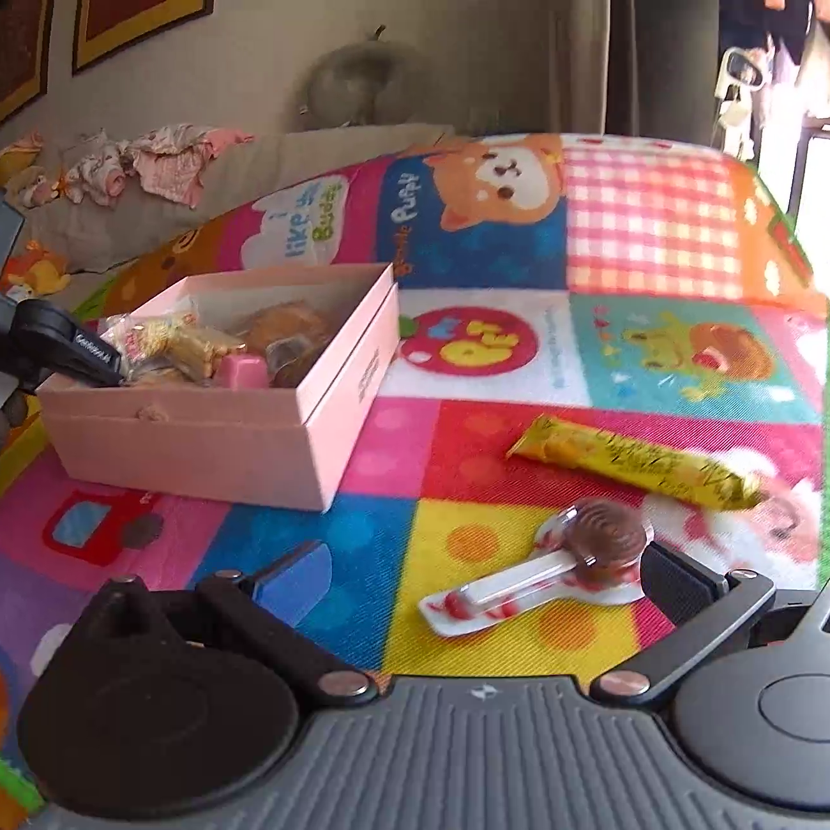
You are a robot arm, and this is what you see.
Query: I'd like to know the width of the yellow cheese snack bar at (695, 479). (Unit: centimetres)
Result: 2.4 centimetres
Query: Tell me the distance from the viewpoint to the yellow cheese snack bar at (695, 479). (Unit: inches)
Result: 9.1 inches
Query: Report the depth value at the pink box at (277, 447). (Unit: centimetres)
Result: 20.4 centimetres
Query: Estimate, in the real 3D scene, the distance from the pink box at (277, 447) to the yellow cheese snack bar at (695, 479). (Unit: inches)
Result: 8.2 inches
